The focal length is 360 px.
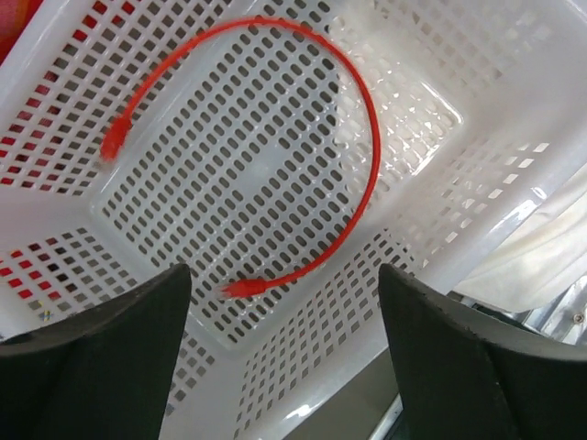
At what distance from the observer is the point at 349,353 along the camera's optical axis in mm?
192

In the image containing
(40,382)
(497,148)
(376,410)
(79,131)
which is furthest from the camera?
(376,410)

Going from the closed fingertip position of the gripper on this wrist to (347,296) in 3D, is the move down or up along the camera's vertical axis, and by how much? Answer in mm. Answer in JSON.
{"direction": "down", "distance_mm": 29}

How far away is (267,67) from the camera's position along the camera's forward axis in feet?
0.92

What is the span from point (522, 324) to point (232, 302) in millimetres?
234

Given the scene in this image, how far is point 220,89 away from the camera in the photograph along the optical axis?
0.29 meters

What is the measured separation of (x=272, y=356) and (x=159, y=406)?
159mm

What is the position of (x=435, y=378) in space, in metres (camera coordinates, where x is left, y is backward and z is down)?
(-0.037, -0.094, 0.041)

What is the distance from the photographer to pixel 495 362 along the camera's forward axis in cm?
6.6

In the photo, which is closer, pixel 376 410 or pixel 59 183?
pixel 59 183

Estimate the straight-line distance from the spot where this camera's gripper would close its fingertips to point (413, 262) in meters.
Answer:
0.09

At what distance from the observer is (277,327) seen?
29.3 centimetres

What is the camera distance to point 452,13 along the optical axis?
209mm

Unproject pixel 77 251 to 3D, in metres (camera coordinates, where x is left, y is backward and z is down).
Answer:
(0.174, -0.287, 0.023)

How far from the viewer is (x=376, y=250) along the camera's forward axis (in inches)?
9.89

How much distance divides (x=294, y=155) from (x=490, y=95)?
0.14m

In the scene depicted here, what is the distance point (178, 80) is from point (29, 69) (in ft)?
0.34

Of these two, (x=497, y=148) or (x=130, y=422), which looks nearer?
(x=130, y=422)

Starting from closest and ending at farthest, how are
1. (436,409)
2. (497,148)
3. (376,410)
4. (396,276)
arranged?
1. (436,409)
2. (396,276)
3. (497,148)
4. (376,410)

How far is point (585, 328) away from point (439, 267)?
0.637 ft

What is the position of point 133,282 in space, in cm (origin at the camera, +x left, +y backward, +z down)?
(13.5, -30.2, 5.0)

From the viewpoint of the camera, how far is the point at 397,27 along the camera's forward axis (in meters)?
0.25

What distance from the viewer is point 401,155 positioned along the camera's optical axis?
0.27m

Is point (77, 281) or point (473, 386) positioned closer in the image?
point (473, 386)

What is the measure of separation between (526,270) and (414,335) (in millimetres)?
170

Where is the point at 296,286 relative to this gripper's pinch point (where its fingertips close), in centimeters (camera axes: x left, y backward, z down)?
(-0.6, -14.6, 3.2)

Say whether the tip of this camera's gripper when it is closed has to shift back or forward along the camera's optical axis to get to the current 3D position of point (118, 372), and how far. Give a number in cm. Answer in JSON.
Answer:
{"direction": "back", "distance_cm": 6.3}
